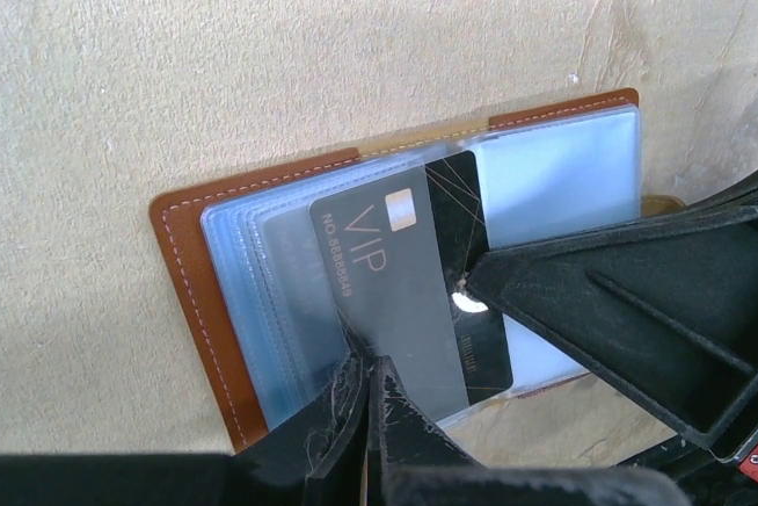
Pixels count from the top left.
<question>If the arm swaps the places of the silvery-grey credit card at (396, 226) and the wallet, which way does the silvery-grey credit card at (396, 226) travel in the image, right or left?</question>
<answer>left</answer>
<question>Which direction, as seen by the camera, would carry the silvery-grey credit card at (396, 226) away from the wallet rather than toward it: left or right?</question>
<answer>right</answer>
